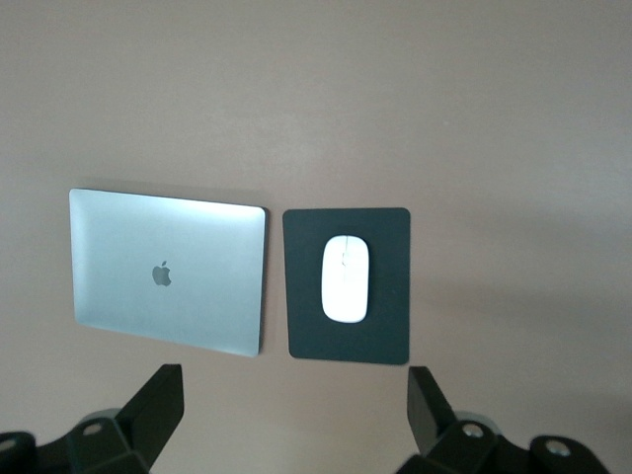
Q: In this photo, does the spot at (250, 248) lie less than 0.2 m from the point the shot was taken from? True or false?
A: False
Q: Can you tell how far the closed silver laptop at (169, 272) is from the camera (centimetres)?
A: 54.2
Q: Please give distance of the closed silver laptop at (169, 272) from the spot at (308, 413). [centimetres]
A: 28.3
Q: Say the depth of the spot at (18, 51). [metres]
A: 0.547
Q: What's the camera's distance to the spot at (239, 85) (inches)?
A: 19.3
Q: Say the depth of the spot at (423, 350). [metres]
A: 0.498
